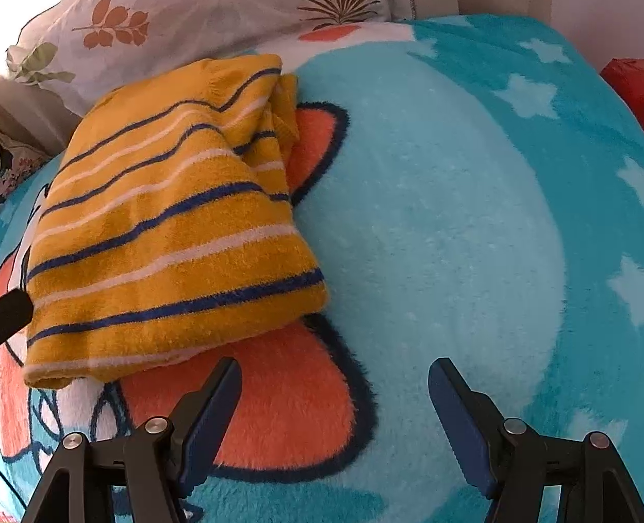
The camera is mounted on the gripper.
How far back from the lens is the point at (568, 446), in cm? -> 5.5
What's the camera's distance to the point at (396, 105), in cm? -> 19.6
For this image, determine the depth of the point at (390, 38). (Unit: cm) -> 23.6
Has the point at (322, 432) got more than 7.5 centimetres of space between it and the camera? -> yes
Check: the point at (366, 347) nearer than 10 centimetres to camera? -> no
